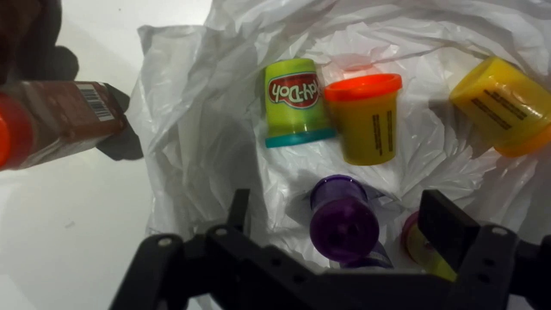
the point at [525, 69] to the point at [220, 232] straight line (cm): 21
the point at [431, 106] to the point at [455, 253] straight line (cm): 14
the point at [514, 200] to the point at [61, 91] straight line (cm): 33
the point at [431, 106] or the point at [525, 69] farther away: point at [431, 106]
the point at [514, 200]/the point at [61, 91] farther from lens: point at [514, 200]
